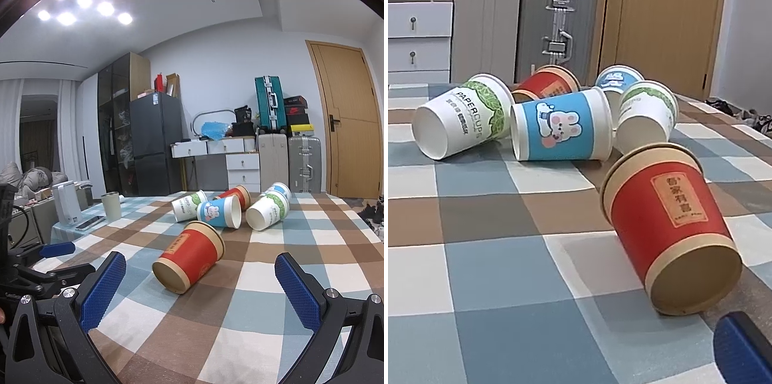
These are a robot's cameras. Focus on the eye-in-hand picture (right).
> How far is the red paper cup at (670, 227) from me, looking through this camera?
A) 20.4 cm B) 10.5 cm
A)
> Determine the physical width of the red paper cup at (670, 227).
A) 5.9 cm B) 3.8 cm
A)
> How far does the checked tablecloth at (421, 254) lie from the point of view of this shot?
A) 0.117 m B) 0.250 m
B)
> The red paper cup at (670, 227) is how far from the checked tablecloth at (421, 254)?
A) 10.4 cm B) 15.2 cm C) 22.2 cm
B)
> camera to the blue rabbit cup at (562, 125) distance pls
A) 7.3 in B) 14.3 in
B)
